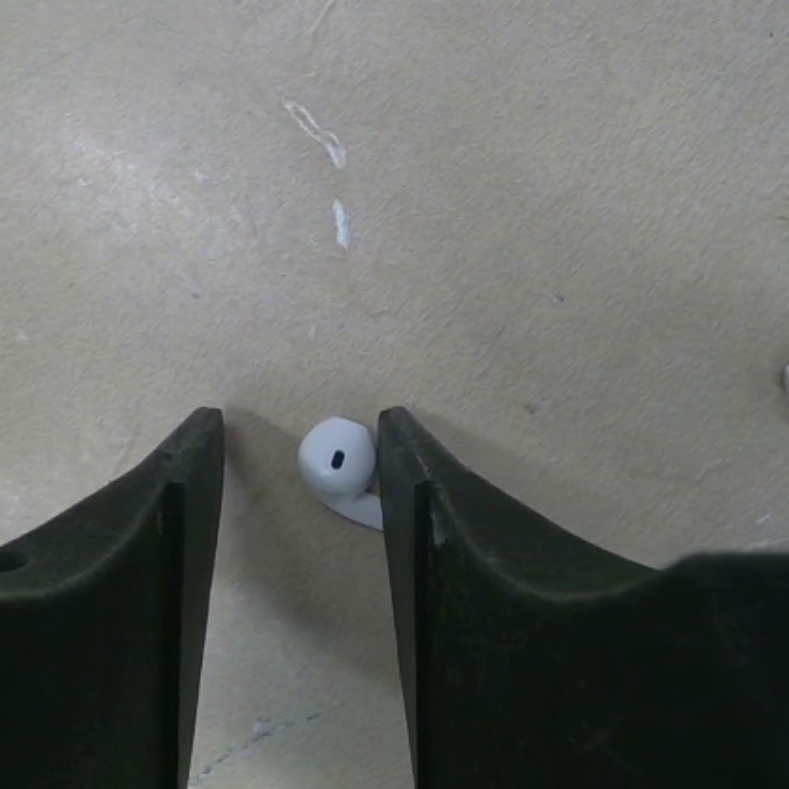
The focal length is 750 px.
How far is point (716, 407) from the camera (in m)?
0.147
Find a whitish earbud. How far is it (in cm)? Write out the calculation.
Location: (337, 456)
Edge pixels: (333, 418), (343, 516)
Span in the image = √((343 - 333)² + (516 - 418)²) = 99 px
Real span ≈ 2.1 cm
Depth = focal length · real span / span in the image = 750 · 2.1 / 99 = 15.9 cm
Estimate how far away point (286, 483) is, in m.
0.156
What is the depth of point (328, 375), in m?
0.154
